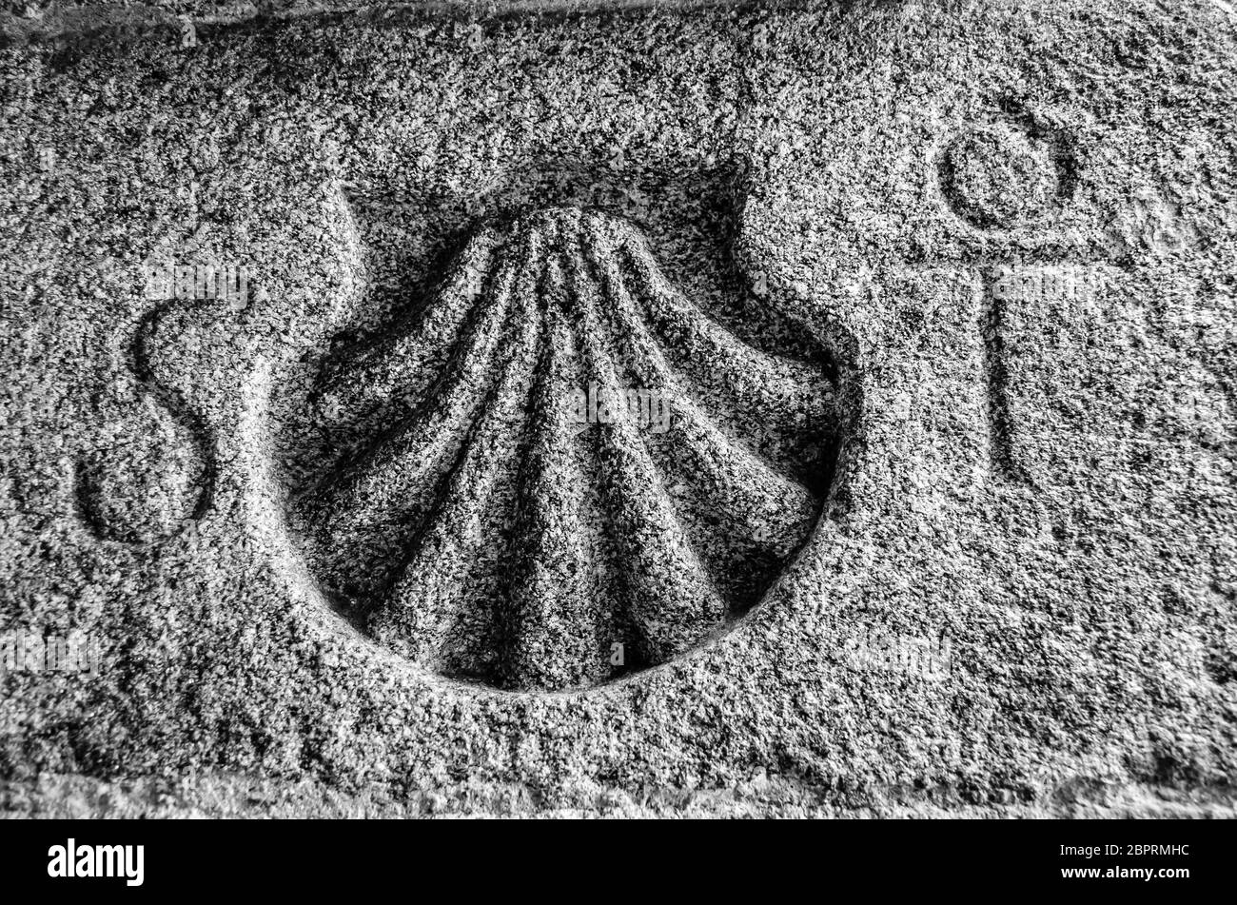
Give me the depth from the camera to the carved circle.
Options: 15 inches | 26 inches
15 inches
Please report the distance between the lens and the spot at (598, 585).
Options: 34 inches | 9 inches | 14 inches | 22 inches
14 inches
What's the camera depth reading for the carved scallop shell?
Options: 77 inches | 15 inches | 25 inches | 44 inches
15 inches
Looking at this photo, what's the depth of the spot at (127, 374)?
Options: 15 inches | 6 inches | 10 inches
15 inches
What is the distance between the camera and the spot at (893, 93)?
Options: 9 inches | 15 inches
15 inches
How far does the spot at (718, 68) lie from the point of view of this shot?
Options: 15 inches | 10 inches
15 inches
